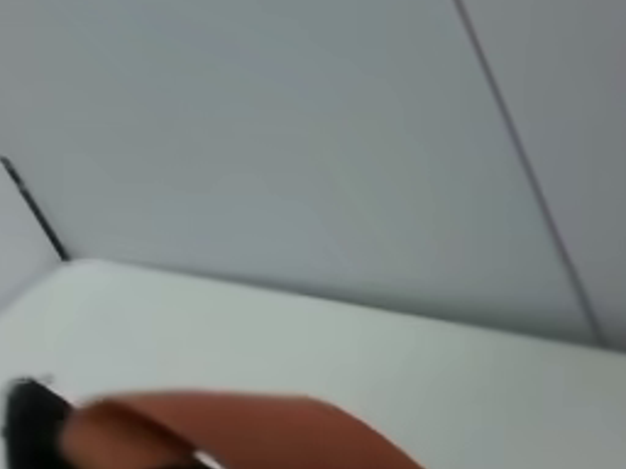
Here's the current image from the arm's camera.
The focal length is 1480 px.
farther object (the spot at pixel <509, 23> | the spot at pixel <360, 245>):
the spot at pixel <360, 245>
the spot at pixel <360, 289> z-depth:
729 millimeters
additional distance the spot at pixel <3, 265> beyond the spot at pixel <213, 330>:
152 millimeters
